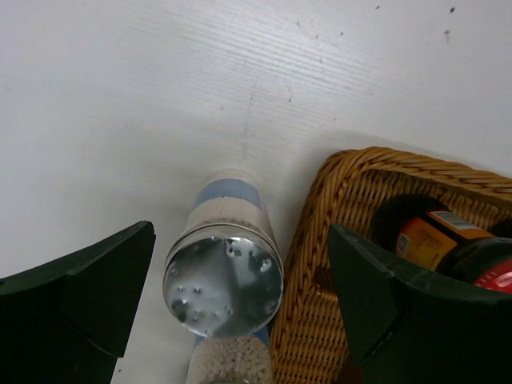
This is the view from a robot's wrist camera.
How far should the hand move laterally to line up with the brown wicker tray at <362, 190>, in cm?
10.6 centimeters right, roughly.
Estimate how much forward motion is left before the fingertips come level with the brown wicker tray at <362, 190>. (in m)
0.103 meters forward.
